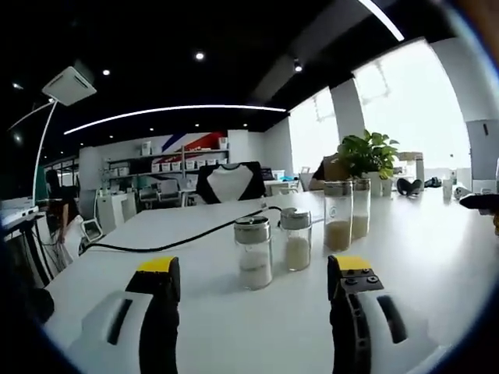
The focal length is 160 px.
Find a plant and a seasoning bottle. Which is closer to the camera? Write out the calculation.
Plant: pixel (366, 155), depth: about 72.3 cm
Seasoning bottle: pixel (252, 230), depth: about 17.7 cm
Depths: 17.7 < 72.3
Closer to the camera: seasoning bottle
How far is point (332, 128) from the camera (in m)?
2.80
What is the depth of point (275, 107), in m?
4.06
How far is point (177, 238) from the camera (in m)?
0.37
